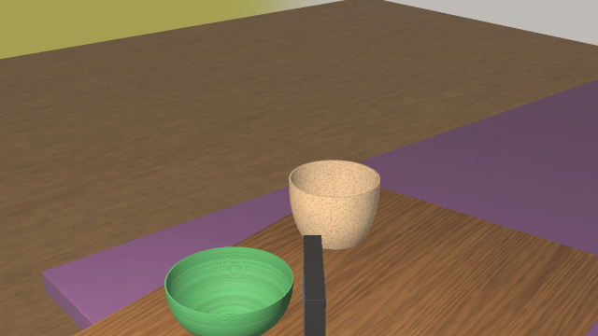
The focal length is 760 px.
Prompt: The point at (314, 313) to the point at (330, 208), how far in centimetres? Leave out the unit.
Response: 23.5

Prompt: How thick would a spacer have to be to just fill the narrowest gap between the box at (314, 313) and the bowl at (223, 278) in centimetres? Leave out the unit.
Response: 1.0

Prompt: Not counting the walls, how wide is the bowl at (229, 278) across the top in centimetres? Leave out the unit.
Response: 12.9

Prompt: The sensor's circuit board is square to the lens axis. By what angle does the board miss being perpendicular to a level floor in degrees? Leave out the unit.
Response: 24

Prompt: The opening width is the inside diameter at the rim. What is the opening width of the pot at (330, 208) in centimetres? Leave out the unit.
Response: 11.3

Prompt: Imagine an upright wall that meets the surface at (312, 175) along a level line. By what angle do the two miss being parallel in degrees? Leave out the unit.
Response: 3

